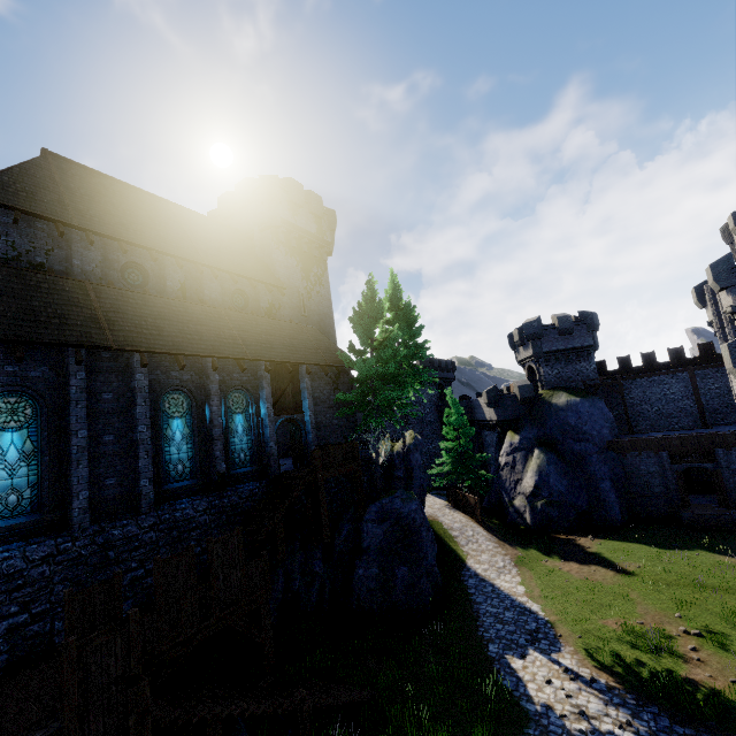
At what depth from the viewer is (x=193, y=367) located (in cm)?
1616

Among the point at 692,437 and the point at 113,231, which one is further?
the point at 692,437

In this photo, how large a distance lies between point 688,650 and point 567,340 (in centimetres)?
2574

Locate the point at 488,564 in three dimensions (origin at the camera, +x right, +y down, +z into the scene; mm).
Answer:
(7572, 12355, 23188)

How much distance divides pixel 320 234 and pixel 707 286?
31.2 meters

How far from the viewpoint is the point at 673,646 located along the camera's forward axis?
13977 mm

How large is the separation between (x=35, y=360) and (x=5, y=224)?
6653mm

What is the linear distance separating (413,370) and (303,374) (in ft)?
28.6

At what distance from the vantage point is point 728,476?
25.3 m

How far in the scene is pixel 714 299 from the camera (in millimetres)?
28953

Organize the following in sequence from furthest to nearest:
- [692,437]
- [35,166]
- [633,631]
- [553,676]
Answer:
[692,437]
[35,166]
[633,631]
[553,676]

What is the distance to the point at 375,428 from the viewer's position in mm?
22062

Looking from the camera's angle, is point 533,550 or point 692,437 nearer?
point 533,550

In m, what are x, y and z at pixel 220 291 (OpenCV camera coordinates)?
(-8.60, -4.45, 21.42)

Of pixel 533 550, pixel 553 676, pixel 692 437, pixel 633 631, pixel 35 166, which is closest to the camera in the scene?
pixel 553 676

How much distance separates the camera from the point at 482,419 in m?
42.6

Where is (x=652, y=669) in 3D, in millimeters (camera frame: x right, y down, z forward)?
(10242, 10863, 13242)

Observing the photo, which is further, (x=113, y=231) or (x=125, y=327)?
(x=113, y=231)

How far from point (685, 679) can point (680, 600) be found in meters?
5.74

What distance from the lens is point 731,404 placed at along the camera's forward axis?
100 ft

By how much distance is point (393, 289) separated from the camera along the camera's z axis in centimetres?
2878

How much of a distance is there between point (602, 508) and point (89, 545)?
31.2 metres

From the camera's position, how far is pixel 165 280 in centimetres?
1894
